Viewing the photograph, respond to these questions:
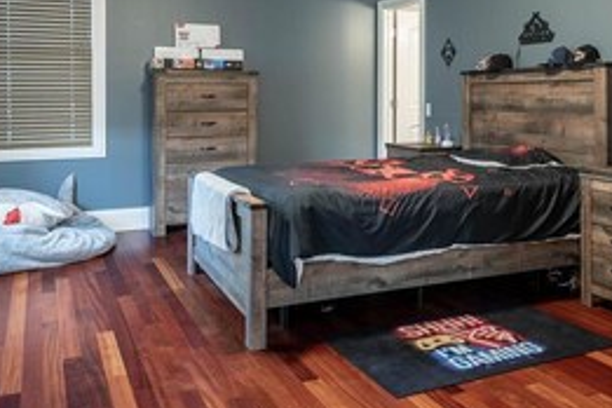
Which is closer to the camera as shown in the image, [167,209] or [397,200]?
[397,200]

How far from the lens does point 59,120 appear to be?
6.00m

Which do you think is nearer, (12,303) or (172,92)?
(12,303)

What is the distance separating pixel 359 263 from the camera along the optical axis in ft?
10.9

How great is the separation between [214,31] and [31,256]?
250 cm

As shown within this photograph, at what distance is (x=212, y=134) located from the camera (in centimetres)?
578

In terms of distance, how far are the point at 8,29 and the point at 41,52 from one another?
29 centimetres

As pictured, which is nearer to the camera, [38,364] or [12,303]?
[38,364]

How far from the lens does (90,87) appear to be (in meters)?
6.02

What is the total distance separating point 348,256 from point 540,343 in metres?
0.96

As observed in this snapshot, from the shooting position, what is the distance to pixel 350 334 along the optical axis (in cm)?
339

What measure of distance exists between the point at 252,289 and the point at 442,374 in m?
0.92

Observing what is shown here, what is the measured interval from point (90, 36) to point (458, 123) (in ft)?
10.5

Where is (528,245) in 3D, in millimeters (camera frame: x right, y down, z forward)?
(1212, 219, 3608)

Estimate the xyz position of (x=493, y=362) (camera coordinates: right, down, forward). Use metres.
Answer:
(0.80, 0.66, 2.91)

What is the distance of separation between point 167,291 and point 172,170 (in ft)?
5.53

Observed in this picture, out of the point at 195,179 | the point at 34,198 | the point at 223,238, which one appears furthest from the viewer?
the point at 34,198

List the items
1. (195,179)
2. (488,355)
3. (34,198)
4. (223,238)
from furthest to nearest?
(34,198)
(195,179)
(223,238)
(488,355)

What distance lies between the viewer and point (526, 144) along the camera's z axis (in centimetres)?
444

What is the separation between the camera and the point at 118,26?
597 cm

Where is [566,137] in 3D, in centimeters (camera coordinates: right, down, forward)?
(164, -41, 406)

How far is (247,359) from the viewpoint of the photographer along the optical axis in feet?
10.3

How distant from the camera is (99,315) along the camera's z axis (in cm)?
384
